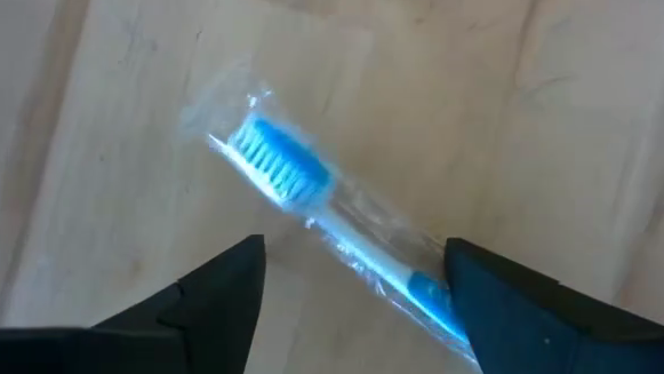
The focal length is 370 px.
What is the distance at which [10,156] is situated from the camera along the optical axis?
115 millimetres

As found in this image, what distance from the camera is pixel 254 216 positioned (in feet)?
0.392

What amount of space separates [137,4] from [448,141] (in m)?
0.112

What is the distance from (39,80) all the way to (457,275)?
14.1 cm

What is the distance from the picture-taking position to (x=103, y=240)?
11.6 centimetres

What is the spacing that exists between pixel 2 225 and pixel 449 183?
0.145 metres

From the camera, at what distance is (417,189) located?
0.403 feet

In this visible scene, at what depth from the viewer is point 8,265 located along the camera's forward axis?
114 millimetres

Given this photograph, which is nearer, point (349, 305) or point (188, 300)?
point (188, 300)

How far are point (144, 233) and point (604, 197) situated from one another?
154 mm

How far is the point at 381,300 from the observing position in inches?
4.78

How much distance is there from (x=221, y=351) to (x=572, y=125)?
129mm

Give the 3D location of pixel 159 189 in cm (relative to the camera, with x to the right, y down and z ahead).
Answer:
(-5.6, 0.1, 11.8)

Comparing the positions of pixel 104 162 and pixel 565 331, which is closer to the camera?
pixel 565 331

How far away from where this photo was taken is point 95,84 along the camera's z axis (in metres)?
0.117

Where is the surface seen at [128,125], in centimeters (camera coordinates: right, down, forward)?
(-6.6, -2.0, 11.8)

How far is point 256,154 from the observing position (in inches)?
4.24

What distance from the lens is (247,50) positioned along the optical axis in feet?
0.395

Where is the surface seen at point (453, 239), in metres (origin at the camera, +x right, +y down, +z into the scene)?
(0.034, 0.015, 0.105)

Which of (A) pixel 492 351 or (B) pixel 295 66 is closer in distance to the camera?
(A) pixel 492 351

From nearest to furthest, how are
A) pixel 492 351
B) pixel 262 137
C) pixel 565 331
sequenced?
pixel 565 331 → pixel 492 351 → pixel 262 137

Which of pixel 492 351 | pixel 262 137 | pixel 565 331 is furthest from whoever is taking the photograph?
pixel 262 137

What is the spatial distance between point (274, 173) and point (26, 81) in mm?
88
